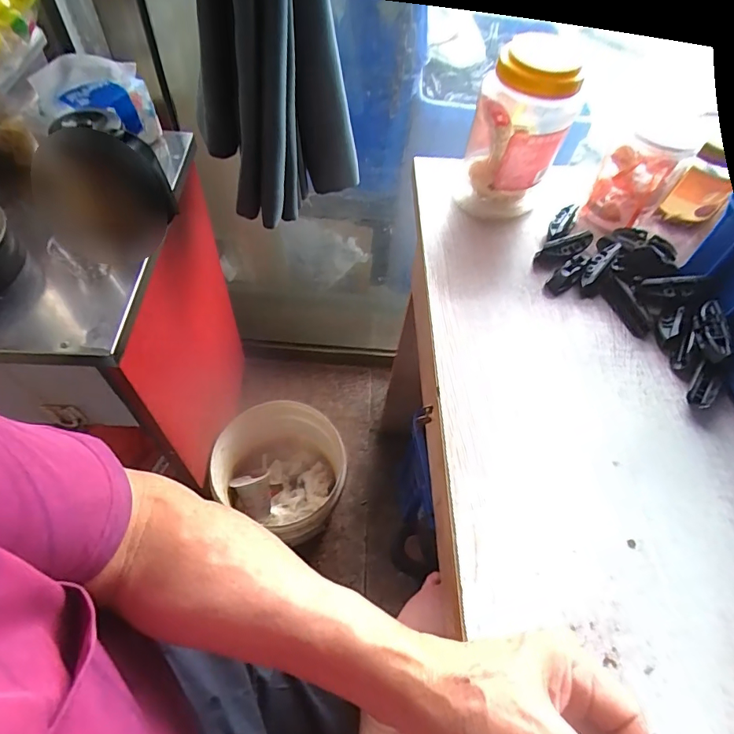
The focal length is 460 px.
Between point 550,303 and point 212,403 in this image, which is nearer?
point 550,303

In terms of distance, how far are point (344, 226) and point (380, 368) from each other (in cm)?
41.4

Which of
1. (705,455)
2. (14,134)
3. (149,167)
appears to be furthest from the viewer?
(14,134)

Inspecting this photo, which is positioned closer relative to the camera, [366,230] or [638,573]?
[638,573]

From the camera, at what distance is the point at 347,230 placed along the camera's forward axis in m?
1.272

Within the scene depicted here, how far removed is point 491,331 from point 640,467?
17.5 centimetres

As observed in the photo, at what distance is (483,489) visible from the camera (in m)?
0.379

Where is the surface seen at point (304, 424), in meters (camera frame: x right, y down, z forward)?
(-0.145, 0.133, 1.076)

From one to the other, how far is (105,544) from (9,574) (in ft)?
0.243

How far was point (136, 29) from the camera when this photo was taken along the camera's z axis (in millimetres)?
688

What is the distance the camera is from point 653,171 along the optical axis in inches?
20.77

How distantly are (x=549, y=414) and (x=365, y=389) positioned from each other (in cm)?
91.8

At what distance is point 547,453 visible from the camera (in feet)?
1.320

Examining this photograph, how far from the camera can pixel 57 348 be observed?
19.41 inches

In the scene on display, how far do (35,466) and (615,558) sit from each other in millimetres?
392

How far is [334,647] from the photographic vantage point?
26.6 cm

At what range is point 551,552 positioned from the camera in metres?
0.354

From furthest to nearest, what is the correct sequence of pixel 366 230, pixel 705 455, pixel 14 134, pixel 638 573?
pixel 366 230, pixel 14 134, pixel 705 455, pixel 638 573

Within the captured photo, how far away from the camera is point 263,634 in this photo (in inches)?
11.28

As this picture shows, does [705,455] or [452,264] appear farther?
[452,264]

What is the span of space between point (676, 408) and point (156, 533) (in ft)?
1.477

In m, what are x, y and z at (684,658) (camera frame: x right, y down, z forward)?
(0.216, 0.199, 0.323)

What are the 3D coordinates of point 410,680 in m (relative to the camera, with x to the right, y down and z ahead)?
(0.022, 0.163, 0.245)
